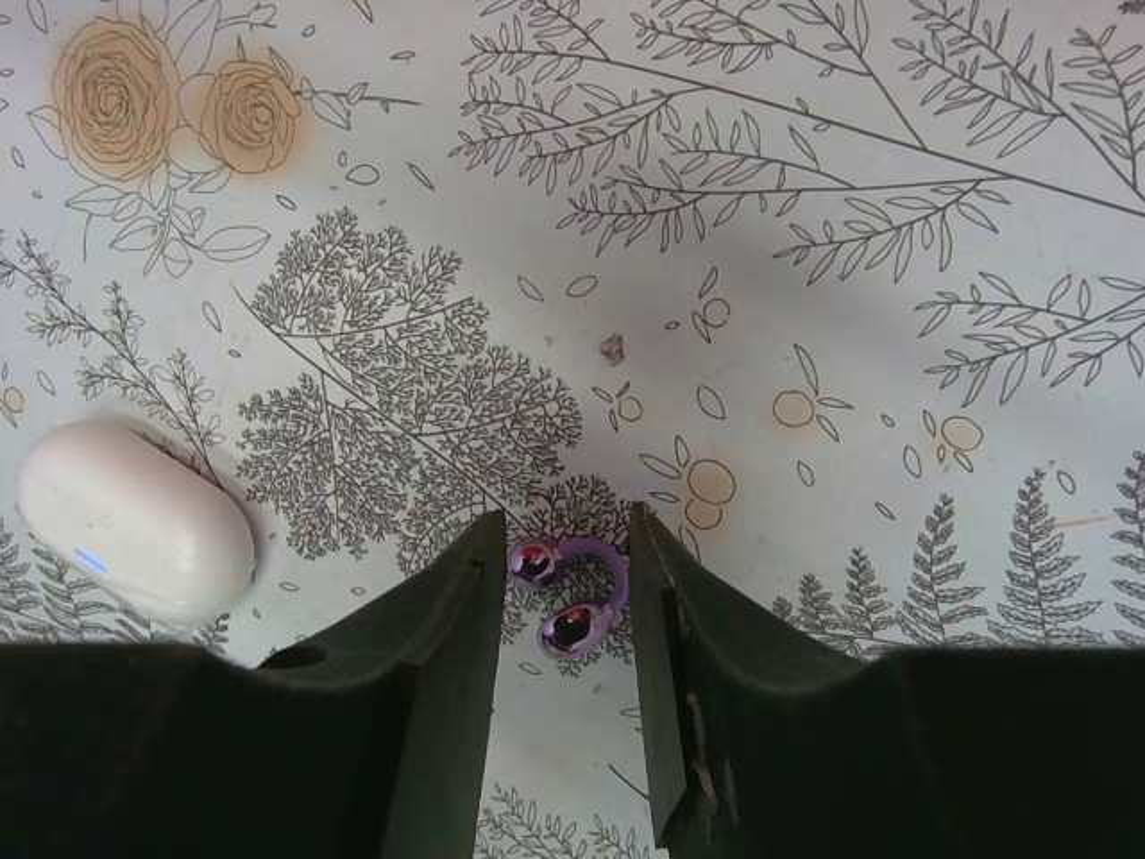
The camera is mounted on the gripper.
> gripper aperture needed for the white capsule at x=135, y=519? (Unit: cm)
It measures about 4 cm.
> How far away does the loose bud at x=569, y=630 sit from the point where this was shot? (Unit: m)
Roughly 0.17 m from the viewpoint.
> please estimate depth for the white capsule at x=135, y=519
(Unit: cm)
That's 17 cm.
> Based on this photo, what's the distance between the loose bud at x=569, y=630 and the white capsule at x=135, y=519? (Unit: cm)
Looks like 11 cm.
